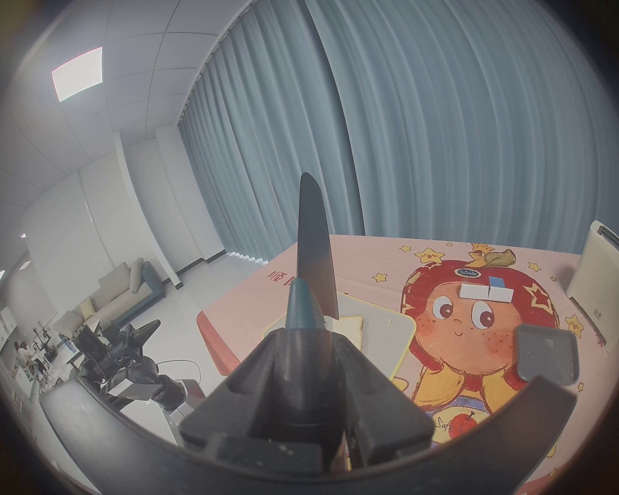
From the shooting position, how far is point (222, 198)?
230.7cm

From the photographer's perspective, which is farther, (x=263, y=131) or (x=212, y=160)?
(x=212, y=160)

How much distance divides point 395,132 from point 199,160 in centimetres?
284.6

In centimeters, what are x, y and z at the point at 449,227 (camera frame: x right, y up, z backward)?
(80.1, 12.0, -79.2)

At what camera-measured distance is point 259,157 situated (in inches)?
57.05

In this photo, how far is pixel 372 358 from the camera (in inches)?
8.92

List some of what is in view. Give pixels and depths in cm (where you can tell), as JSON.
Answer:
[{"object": "dark square plate", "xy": [548, 354]}, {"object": "knife", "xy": [316, 252], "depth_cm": 11.9}, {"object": "toaster", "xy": [600, 277]}]

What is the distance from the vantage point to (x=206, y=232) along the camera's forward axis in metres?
3.055

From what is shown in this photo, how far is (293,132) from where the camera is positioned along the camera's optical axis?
1100 mm

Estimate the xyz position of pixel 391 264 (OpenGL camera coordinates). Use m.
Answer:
(0.222, -0.045, -0.432)

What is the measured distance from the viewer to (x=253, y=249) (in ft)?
7.987

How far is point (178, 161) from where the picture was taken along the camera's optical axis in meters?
2.465

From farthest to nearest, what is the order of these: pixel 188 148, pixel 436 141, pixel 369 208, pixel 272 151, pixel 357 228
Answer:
1. pixel 188 148
2. pixel 272 151
3. pixel 357 228
4. pixel 369 208
5. pixel 436 141

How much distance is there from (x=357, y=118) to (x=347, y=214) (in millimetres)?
623

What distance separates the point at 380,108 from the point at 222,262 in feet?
10.460

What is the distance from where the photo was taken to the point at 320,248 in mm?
124

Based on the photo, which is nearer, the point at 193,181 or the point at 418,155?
the point at 418,155

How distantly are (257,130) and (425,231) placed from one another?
1.574 meters
